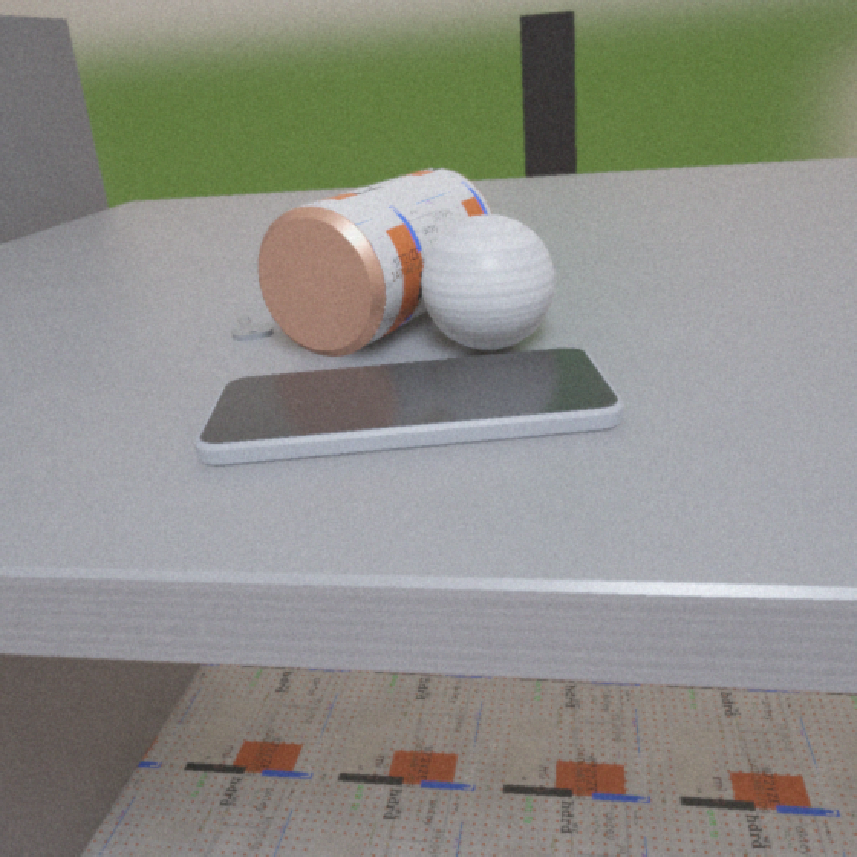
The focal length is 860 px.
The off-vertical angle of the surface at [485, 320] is 19°.
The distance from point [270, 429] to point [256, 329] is 0.148 meters.
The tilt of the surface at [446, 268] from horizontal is 65°.
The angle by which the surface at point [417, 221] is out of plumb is 36°.
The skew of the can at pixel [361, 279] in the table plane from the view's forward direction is 30°.
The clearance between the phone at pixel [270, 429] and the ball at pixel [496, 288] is 0.012 meters.
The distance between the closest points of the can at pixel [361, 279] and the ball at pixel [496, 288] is 0.005 meters.
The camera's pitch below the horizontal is 23°.
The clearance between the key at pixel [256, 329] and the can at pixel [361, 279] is 0.024 meters.
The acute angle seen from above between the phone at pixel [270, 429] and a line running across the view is 3°.
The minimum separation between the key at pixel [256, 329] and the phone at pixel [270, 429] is 0.079 meters.
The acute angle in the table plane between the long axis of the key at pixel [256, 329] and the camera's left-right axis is 70°.
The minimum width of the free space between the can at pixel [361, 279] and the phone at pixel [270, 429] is 0.027 meters.
